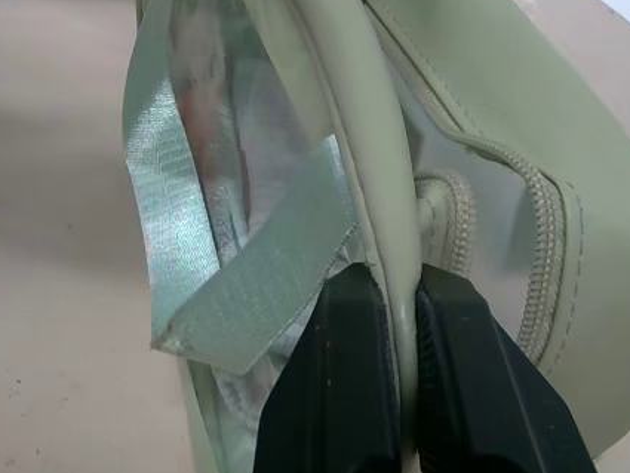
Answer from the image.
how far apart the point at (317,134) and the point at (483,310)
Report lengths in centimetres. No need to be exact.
Around 5 centimetres

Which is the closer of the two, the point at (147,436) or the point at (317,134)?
The point at (317,134)

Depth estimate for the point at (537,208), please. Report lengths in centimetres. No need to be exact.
Around 10 centimetres

